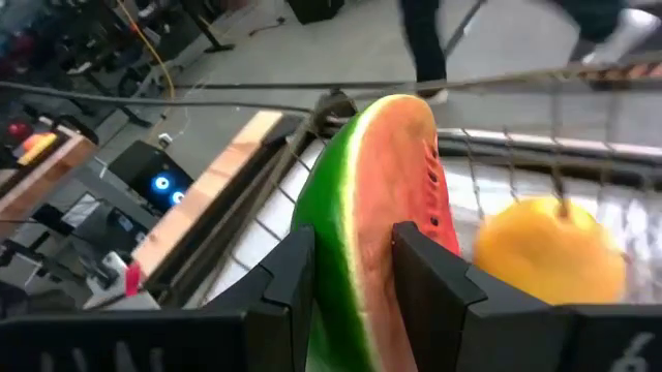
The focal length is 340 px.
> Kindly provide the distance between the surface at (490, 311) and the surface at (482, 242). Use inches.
6.8 inches
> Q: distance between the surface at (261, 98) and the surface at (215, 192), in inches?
96.3 inches
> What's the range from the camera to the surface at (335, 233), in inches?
3.5 inches
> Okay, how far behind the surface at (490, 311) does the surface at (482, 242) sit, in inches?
6.2 inches
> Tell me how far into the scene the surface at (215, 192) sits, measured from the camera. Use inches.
18.5 inches
